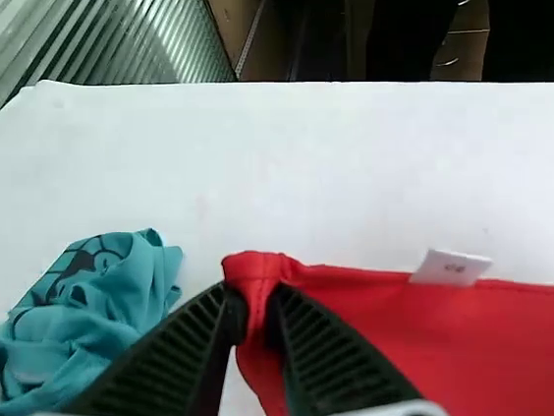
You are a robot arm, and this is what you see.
The z-distance from the camera to pixel (482, 17) is 112.9 centimetres.
The camera's distance to the crumpled teal shirt at (73, 307) comes out to 31.8 centimetres.
Measured point to point, pixel (402, 138) and the crumpled teal shirt at (73, 307) are 32.3 centimetres apart.
Comparing pixel (402, 138) and pixel (550, 257), the more distant object is pixel (402, 138).
Of pixel (412, 225) and pixel (138, 13), the one with the larger depth is pixel (138, 13).
Looking through the camera, pixel (363, 212) is about 39.4 centimetres away.
